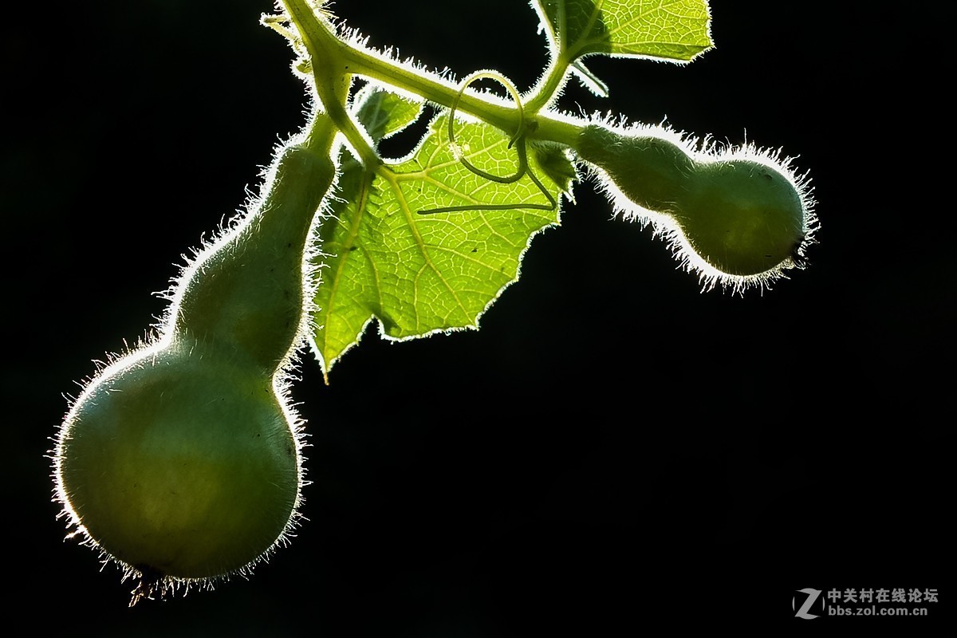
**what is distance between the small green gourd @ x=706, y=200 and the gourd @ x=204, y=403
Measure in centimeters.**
9.3

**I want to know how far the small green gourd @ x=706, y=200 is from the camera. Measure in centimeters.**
27.2

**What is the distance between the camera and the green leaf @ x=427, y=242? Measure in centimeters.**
33.5

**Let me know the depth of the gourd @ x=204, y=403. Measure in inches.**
9.6

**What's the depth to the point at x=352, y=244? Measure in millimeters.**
325

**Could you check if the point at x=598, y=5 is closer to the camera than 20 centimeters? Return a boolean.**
false

